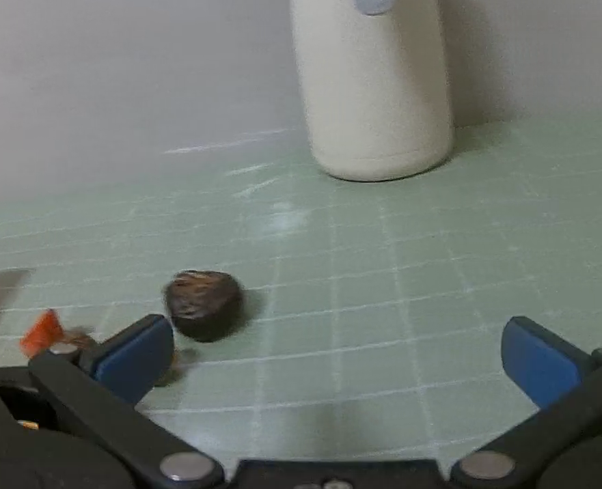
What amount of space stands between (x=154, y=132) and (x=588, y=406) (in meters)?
0.559

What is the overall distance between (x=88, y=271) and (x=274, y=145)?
0.261m

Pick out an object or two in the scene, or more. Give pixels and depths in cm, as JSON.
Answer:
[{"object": "dark fruit", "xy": [203, 304], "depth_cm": 27.2}, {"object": "cream thermos jug", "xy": [371, 37], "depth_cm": 36.1}]

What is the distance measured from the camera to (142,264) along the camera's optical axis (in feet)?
1.225

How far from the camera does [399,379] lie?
22.7cm

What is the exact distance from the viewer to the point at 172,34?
50.7cm

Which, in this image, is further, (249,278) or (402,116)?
(402,116)

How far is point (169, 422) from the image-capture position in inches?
8.93

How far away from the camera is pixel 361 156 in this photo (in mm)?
415

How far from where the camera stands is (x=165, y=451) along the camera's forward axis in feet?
0.207

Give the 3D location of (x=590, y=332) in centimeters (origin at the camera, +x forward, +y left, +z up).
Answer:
(21.9, -14.1, -4.7)

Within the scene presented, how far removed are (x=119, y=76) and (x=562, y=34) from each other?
0.499 meters

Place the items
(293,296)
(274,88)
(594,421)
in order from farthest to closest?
1. (274,88)
2. (293,296)
3. (594,421)

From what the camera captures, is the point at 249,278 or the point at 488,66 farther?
the point at 488,66

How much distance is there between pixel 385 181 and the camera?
425mm

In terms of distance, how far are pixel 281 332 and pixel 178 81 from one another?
1.194 ft

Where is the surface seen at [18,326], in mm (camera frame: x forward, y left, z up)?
(322, 203, -62)

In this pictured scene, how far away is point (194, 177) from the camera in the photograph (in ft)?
1.733
